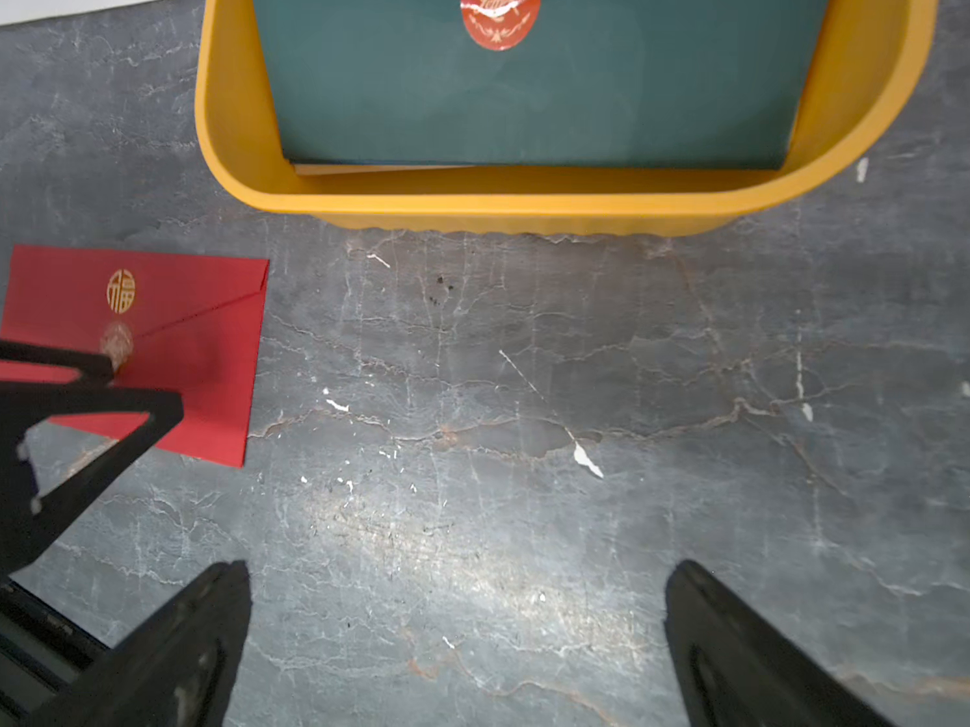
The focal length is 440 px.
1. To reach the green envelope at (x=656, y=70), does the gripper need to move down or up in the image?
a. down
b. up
b.
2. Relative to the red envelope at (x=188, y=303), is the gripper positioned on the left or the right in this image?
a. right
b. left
a.
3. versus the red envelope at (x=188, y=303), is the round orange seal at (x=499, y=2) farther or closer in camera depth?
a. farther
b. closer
b.
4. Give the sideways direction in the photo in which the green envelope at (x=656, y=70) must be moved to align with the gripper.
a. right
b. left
b.
